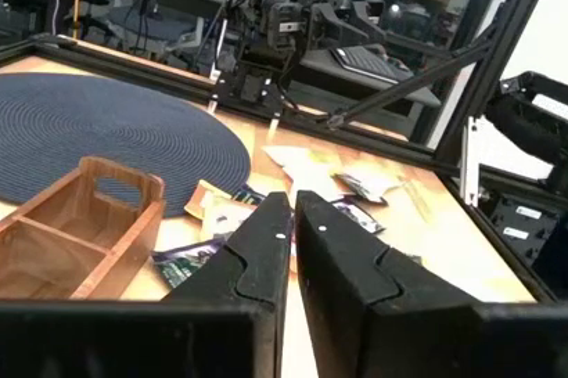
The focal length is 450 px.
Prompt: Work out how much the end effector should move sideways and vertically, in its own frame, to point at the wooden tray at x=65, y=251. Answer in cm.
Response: 13.1 cm to the left, 11.3 cm down

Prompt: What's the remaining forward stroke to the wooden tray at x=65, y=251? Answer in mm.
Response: 147 mm

